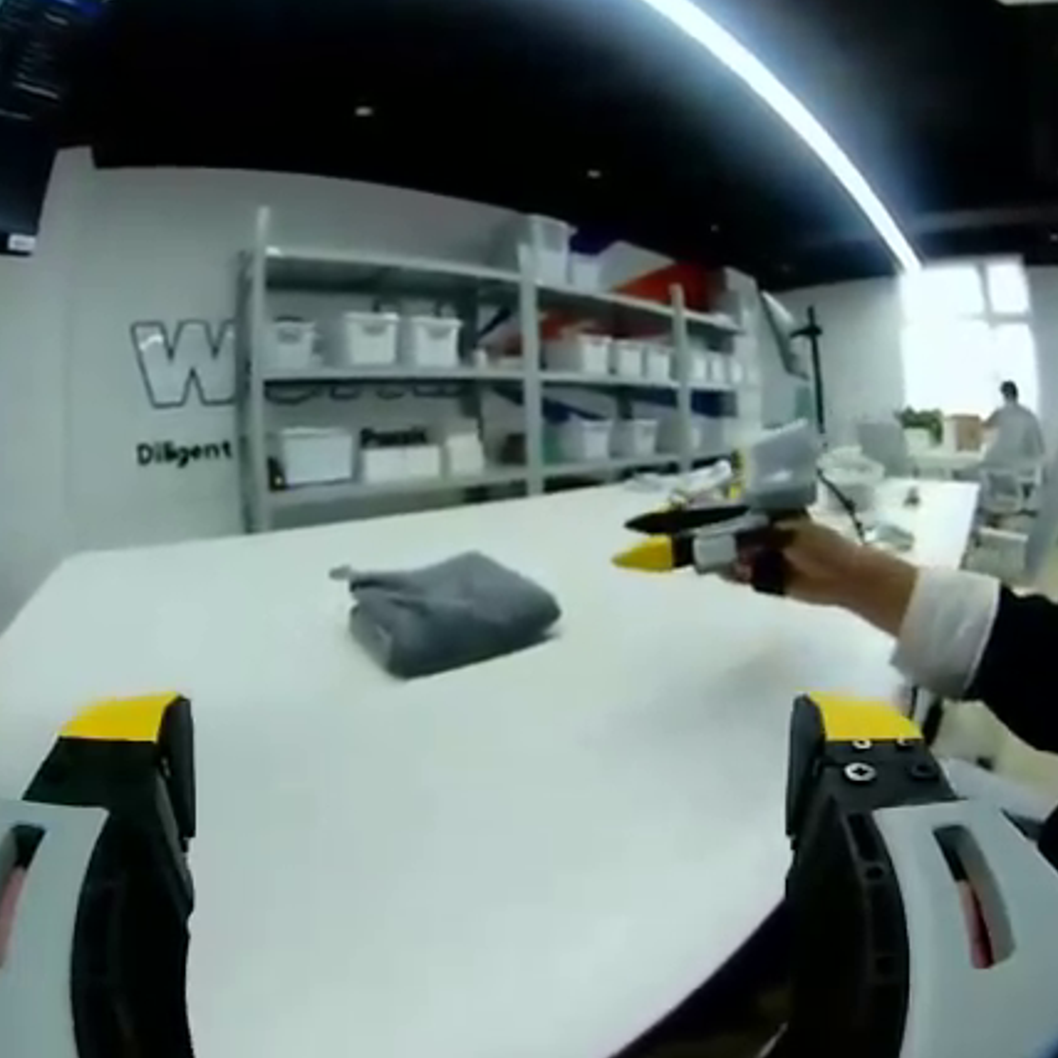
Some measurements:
Give me the depth of the folded grey towel near [452, 613]. Measure in cm.
50.5 centimetres or so.
What distance separates the white table near [424, 821] from the camera (cm)?
About 26.6 centimetres.
From the image, estimate how long the folded grey towel near [452, 613] really is. Measure in cm.
Estimated 23.4 centimetres.
